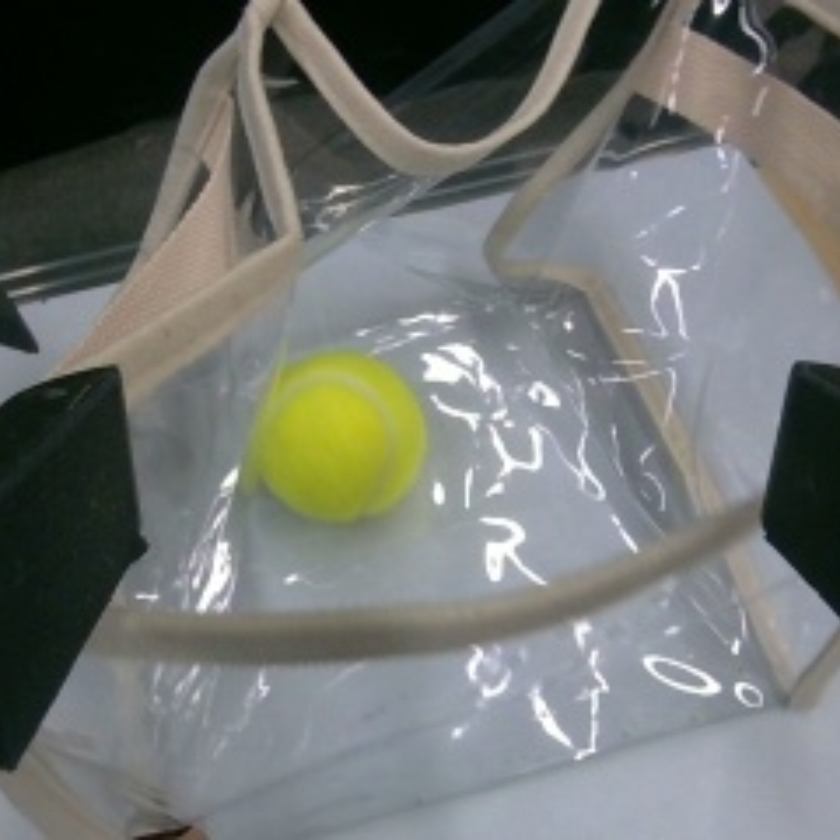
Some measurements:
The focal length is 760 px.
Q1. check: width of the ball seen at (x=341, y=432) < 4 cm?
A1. no

